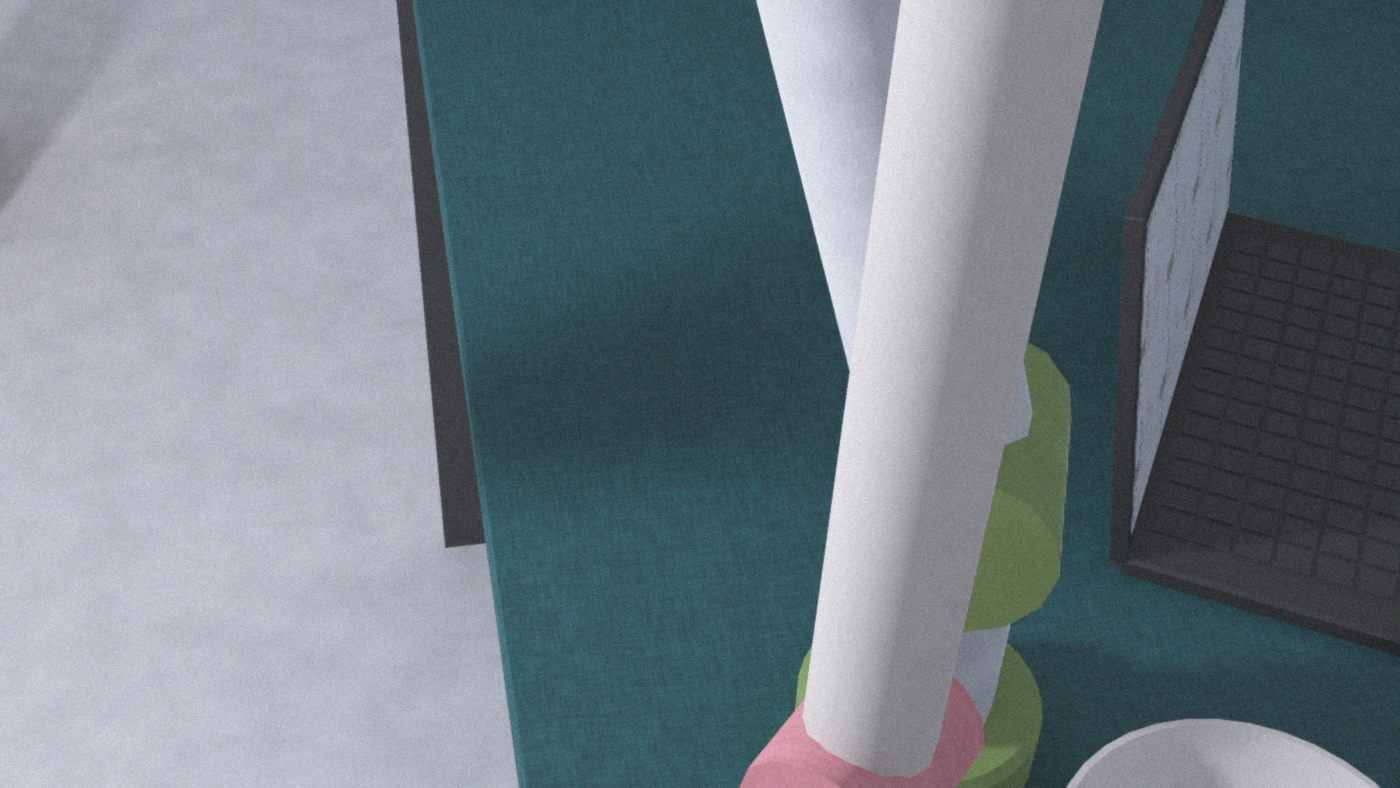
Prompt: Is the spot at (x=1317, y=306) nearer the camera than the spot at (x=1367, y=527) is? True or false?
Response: False.

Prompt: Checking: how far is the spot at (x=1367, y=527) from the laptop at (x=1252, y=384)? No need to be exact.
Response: Around 11 cm.

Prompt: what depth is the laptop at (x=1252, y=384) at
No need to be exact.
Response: Around 92 cm.

